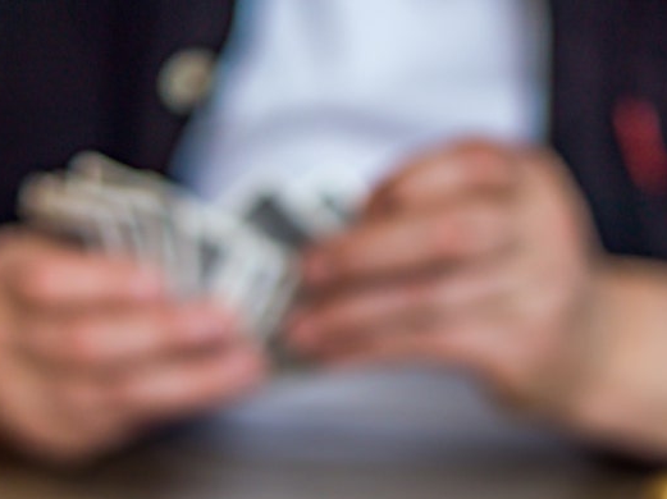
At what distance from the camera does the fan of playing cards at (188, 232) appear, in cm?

78.3 centimetres

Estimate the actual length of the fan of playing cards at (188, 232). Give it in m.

0.138 metres

